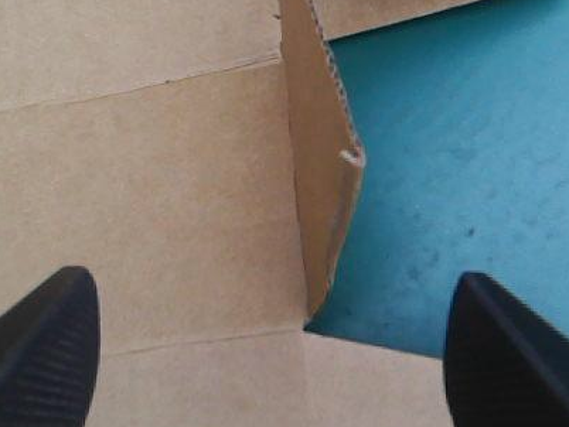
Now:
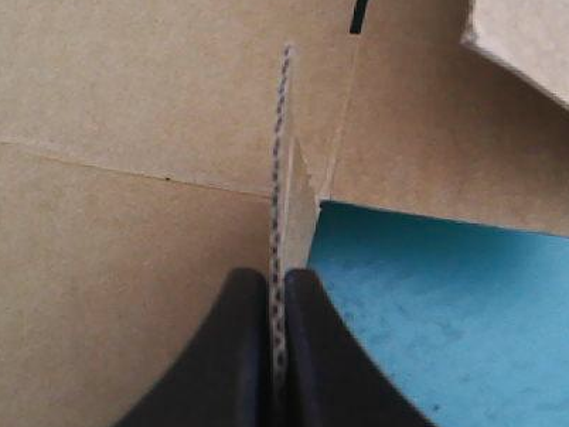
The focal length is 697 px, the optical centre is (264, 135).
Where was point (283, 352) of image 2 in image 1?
on the gripper
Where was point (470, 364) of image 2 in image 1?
[492, 178]
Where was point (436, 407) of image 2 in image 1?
[471, 232]
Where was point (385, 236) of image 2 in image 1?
[368, 88]
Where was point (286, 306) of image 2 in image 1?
on the gripper
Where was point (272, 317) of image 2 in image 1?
on the gripper
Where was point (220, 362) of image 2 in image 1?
on the gripper
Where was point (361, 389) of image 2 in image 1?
on the gripper
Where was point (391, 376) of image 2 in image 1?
[416, 217]
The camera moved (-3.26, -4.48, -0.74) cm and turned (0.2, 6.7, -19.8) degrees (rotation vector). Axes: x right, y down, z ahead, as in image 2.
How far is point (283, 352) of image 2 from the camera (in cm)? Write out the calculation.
Same point in image 1: it moves with the camera, so can't triangulate
Depth by eye ≈ 9.7 cm
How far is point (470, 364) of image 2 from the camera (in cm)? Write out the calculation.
Same point in image 1: (492, 178)
Lens distortion: small
With the camera's turn undone = (492, 178) rotated by (-0.2, -6.7, 19.8) degrees = (379, 238)
Disparity in y = 238 − 364 = -126 px
Pixels from centre = 238 − 135 = 103 px
Depth = (focal length × move down − pixels from centre × move ahead) ÷ disparity = (697 × (-4.48) − 103 × (-0.74)) ÷ (-126) = (-3122.56 − (-76.22)) ÷ (-126) = -3046.34 ÷ (-126) = 24.2 cm
